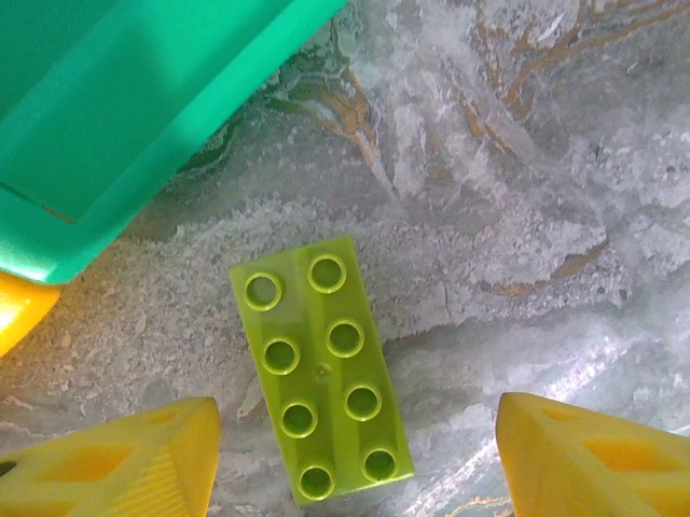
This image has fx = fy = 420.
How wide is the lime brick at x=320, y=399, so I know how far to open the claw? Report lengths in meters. Around 0.032 m across.
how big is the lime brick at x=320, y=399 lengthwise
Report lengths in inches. Around 2.5 in long.
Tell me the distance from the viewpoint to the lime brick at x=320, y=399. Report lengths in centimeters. Estimated at 10.7 cm.
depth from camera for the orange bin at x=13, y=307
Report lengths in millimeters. About 89 mm from the camera.
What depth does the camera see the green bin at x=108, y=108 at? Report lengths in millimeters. I'd say 81 mm.
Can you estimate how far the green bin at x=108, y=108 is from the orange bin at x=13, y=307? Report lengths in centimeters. approx 4.8 cm
